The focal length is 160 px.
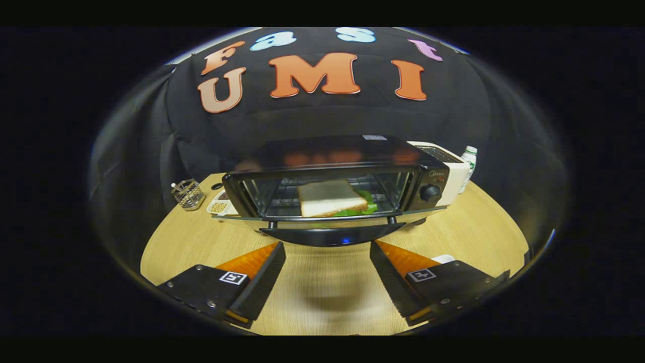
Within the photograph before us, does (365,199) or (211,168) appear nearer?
(365,199)

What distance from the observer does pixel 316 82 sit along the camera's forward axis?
0.528 m

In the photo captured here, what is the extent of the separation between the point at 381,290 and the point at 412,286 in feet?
0.657

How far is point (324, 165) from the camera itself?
0.763 ft

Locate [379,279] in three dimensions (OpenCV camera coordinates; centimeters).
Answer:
(9.0, 17.9, 23.2)

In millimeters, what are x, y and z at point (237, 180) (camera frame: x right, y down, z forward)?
(-144, -14, 239)

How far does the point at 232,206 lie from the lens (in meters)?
0.450

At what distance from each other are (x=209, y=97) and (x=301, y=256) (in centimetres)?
91.7

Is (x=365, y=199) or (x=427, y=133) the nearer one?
(x=365, y=199)

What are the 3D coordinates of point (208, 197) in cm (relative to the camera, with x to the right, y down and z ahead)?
(-47.5, 4.2, 53.9)

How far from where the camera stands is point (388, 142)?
1.110 feet

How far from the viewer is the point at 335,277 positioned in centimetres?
24.6

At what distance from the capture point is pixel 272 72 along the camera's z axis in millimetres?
493

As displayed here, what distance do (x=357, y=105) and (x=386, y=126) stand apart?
15.9cm

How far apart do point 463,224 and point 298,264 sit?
0.410 m

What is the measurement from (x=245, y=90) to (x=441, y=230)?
0.914 metres

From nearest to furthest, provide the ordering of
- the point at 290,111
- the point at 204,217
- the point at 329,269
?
the point at 329,269 → the point at 204,217 → the point at 290,111

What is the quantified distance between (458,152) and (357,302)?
907mm

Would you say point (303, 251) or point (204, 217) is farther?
point (204, 217)

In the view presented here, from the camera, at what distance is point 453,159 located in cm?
33.0

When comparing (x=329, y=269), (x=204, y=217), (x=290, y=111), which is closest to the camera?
(x=329, y=269)

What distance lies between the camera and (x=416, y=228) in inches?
12.92

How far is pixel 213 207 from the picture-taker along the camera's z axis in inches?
18.02
